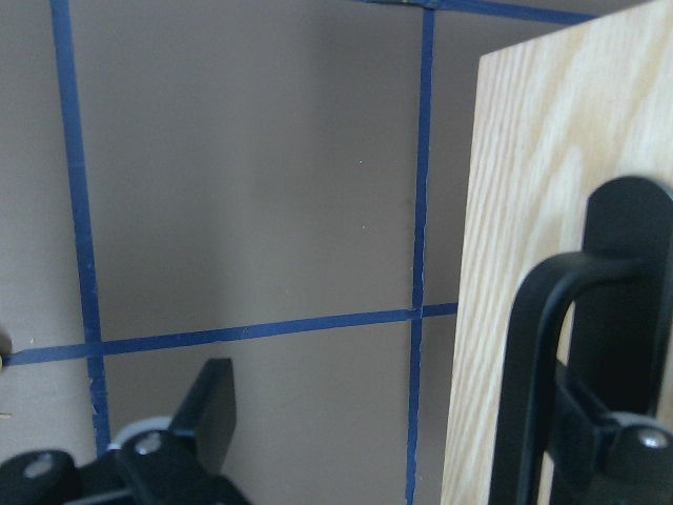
How far back from the lens is point <144, 363>?
13.4 inches.
Nearer to camera: point <230, 120>, or point <305, 374>?
Point <230, 120>.
Find the distance between point <191, 24> and the camera.
12.2 inches.
in the picture how much farther away point <430, 430> is than point <144, 403>
3.3 inches.
